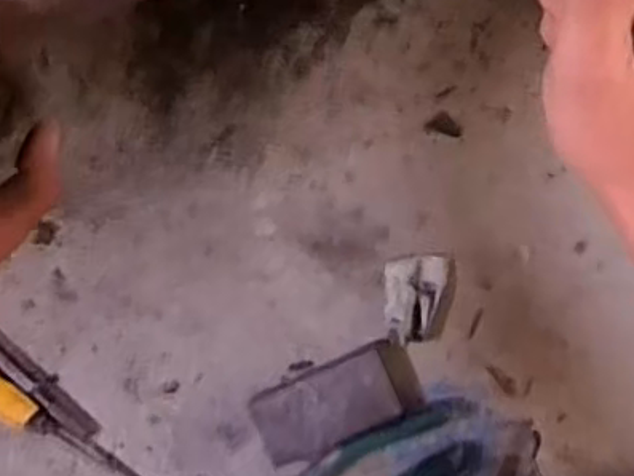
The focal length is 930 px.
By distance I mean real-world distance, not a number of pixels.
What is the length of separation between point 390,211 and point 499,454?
0.199 m

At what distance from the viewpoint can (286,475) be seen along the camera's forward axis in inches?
28.95

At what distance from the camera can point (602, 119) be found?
298 mm

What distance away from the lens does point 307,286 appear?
0.722 metres

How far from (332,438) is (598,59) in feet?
1.542

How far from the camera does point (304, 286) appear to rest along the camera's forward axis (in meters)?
0.722

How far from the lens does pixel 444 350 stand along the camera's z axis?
0.706m

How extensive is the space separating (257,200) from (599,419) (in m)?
0.306

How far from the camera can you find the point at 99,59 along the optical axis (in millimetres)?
734

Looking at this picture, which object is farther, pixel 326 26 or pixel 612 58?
pixel 326 26

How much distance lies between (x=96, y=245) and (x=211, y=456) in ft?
0.621

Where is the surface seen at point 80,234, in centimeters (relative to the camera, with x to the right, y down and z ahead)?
(-18.9, -0.3, 74.2)

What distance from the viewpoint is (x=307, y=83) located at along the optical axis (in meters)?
0.716

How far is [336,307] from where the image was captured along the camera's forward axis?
72.0 centimetres

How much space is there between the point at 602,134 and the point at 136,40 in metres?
0.503

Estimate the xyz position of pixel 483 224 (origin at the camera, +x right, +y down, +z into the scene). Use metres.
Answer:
(0.126, -0.010, 0.703)

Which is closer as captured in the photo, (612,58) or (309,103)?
(612,58)

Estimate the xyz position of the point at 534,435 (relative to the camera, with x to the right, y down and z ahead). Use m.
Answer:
(0.163, 0.148, 0.698)

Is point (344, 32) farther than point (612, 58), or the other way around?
point (344, 32)

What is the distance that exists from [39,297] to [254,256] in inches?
6.99

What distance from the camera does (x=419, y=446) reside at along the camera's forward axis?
0.708m
